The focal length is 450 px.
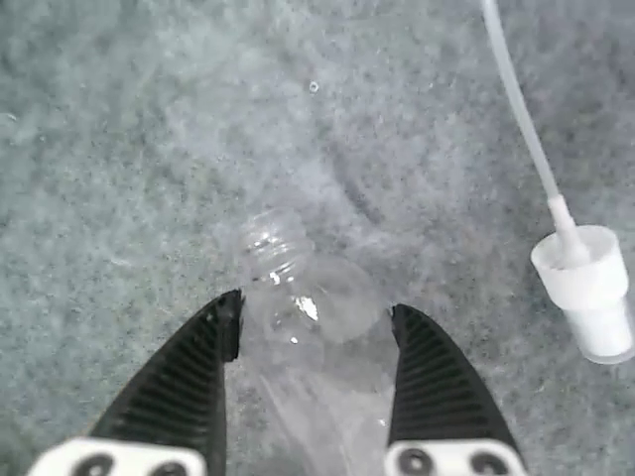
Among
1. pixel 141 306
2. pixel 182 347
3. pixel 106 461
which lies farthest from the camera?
pixel 141 306

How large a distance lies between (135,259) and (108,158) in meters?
0.034

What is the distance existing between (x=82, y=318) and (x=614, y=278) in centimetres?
17.4

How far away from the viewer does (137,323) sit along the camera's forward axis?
0.157 metres

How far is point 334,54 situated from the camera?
140mm

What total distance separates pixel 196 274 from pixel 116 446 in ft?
0.270

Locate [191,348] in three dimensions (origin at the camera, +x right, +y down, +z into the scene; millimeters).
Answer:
(-33, 26, 108)

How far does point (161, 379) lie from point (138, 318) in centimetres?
6.8

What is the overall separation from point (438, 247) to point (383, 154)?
38mm

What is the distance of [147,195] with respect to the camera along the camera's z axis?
0.482 feet

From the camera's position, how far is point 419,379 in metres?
0.103

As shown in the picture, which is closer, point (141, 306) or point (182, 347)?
point (182, 347)

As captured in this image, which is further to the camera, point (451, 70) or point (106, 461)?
point (451, 70)

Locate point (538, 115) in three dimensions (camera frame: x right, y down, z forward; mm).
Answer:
(67, -39, 143)

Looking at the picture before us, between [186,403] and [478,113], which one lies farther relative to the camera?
[478,113]

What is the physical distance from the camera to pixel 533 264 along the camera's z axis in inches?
6.18

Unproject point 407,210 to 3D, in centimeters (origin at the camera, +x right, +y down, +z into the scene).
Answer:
(2.7, -1.0, 15.2)

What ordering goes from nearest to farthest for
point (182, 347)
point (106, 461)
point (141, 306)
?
point (106, 461) → point (182, 347) → point (141, 306)

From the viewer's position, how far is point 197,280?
0.154 metres

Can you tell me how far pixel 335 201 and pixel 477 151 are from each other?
49 millimetres

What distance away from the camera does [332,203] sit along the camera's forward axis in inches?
5.94

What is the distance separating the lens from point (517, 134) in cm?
14.5

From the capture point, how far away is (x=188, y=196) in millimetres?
147
